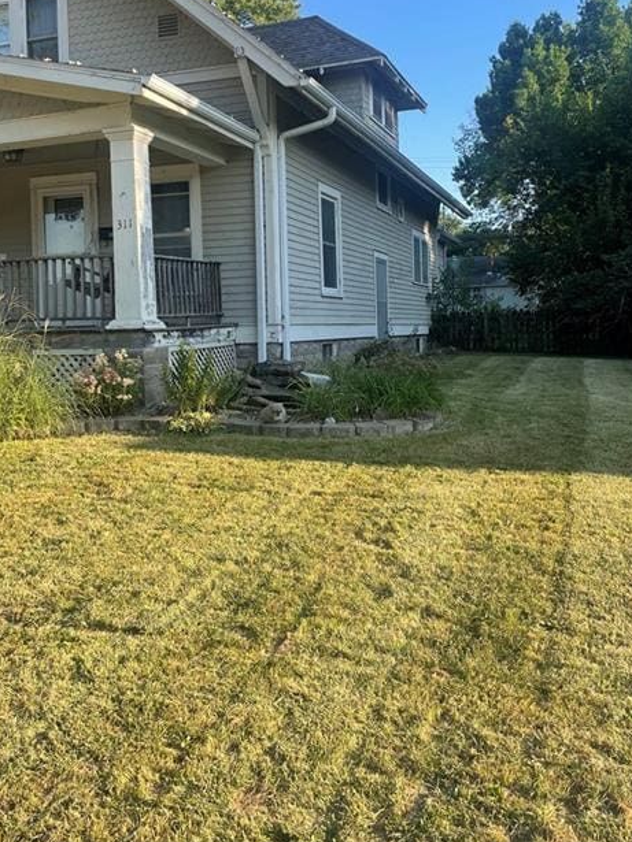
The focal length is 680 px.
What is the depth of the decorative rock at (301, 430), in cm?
600.8
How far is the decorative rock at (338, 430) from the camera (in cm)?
602.7
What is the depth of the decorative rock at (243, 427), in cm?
618.8
